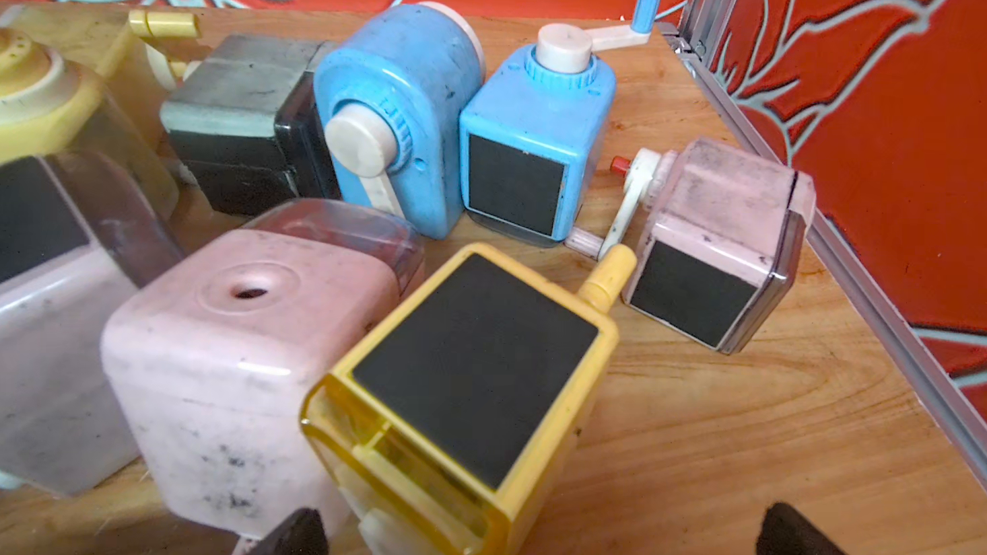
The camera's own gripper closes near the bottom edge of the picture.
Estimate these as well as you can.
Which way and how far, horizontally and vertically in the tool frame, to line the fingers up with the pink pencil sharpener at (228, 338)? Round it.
left by 0.07 meters; up by 0.03 meters
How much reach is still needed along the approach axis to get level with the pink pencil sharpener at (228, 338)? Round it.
0.02 meters
